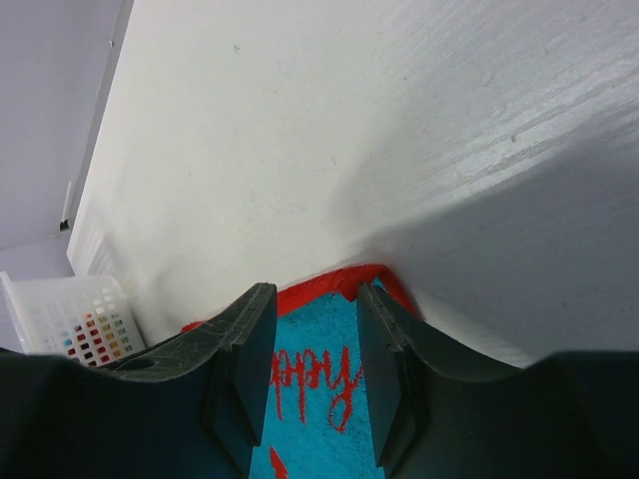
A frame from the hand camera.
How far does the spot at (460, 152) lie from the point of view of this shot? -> 12.4 cm
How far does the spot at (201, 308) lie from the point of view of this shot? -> 31.0 cm
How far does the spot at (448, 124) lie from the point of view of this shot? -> 12.4 cm
